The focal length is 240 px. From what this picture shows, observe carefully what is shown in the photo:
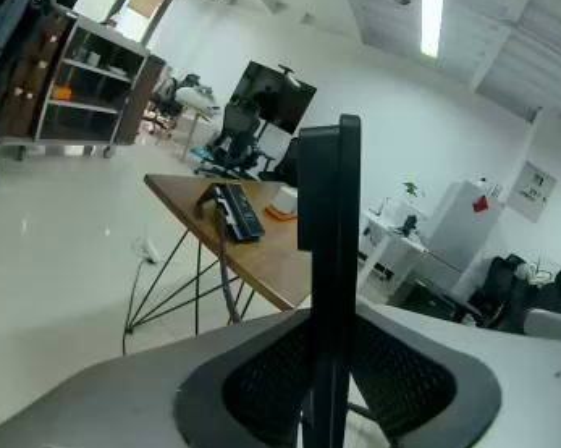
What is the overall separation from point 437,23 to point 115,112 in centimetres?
272.6

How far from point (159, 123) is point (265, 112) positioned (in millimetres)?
1721

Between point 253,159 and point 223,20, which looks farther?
point 223,20

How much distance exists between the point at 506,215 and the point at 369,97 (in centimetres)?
209.9

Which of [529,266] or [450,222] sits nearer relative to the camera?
[529,266]

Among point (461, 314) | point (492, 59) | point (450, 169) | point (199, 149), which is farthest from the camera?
point (199, 149)

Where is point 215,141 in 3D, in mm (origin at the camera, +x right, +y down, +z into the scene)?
(-746, -903, 2629)

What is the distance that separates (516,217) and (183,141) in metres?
4.36

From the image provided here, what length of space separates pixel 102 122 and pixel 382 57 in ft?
10.54

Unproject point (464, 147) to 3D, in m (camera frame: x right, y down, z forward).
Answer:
(2.048, -0.782, 2.152)

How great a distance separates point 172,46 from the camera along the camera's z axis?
3684 mm

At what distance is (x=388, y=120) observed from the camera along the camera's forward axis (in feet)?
8.22

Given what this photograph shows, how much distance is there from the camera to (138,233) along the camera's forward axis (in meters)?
1.51

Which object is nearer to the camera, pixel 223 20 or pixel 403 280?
pixel 403 280

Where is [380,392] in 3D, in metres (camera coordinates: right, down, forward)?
(0.038, 0.072, 0.090)

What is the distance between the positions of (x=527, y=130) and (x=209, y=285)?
3.48 m

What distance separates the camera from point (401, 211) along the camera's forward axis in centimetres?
182.3

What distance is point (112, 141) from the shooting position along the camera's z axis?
1899 mm

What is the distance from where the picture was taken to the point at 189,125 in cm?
332.9

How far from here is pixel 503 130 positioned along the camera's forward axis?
6.276 ft

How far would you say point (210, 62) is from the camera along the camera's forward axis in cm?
361.5

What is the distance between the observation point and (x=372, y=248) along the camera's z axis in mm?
2774

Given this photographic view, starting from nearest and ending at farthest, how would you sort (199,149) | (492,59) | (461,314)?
(461,314), (492,59), (199,149)
